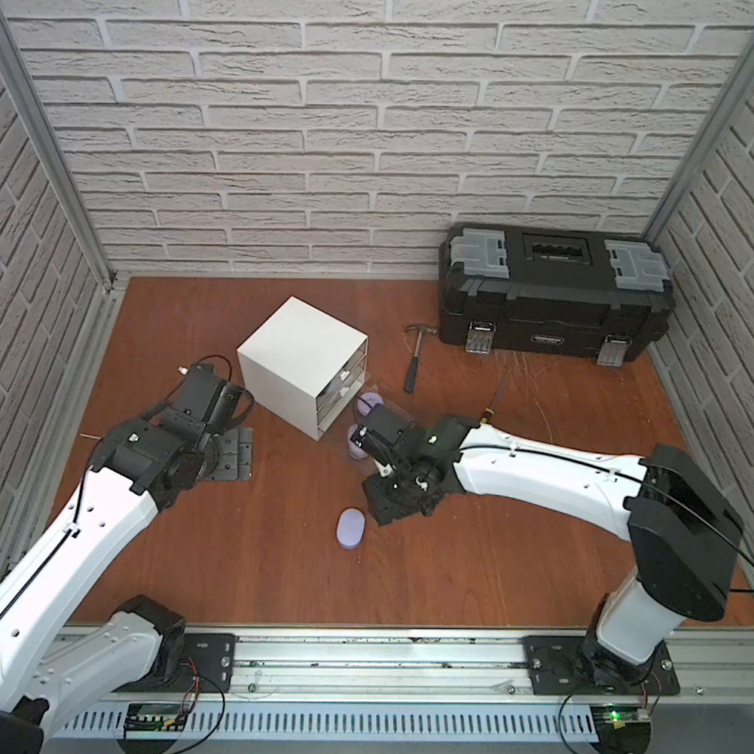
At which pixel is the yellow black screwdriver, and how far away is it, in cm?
(506, 370), 106.8 cm
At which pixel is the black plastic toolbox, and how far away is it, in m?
(506, 286), 0.980 m
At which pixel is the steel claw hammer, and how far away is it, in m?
(420, 330), 1.120 m
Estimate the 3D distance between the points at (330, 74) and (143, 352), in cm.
63.6
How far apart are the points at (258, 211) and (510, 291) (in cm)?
52.7
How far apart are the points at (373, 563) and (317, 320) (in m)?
0.41
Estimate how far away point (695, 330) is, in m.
1.03
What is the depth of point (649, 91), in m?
0.93
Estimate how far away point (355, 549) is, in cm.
84.9
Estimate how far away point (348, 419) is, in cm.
99.9
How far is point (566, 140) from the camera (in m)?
1.01
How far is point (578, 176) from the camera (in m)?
1.06
